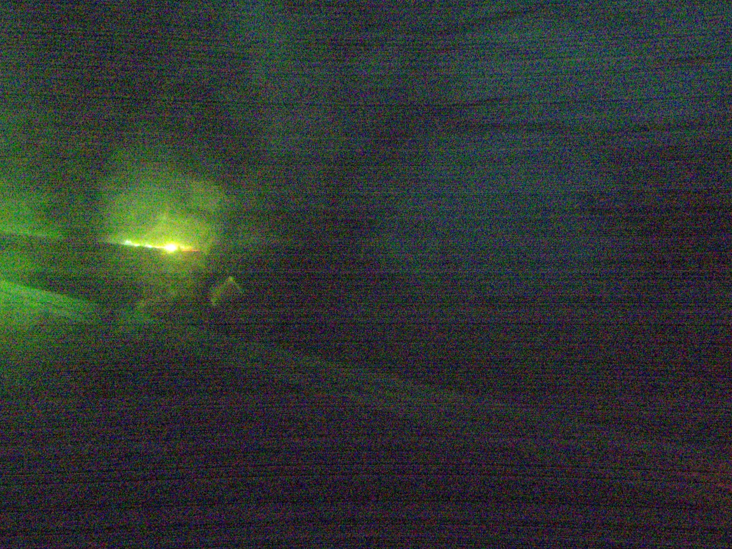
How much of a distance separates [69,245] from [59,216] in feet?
2.70

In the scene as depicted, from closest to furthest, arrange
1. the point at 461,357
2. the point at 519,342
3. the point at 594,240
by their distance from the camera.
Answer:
the point at 594,240
the point at 461,357
the point at 519,342

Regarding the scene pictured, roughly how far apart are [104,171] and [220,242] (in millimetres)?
5214

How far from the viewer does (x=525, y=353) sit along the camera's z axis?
28327 millimetres

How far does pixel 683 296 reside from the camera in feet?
15.6

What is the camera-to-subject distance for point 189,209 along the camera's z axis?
30.7 feet

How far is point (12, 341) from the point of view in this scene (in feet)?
23.1

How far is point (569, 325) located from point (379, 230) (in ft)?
11.4

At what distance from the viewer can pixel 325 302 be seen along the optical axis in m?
8.76

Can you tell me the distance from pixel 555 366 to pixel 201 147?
2212 centimetres

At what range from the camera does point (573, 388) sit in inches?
721

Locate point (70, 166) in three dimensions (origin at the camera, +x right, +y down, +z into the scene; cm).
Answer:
(-692, -242, 1117)

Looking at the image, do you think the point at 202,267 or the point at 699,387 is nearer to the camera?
the point at 699,387

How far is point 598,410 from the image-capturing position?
14.5 metres

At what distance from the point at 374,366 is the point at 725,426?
12.4 metres

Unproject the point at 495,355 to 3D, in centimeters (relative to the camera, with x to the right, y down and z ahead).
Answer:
(743, 447, 2521)

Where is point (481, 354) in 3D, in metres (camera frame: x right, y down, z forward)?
(6.46, 4.32, 24.73)

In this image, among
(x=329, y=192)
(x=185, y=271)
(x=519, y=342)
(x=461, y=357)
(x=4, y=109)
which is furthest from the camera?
(x=519, y=342)

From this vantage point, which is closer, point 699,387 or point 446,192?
point 699,387

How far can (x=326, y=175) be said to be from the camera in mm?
8704

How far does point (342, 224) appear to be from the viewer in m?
7.43

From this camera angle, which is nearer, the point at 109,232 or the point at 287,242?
the point at 287,242

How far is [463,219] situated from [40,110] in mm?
10941
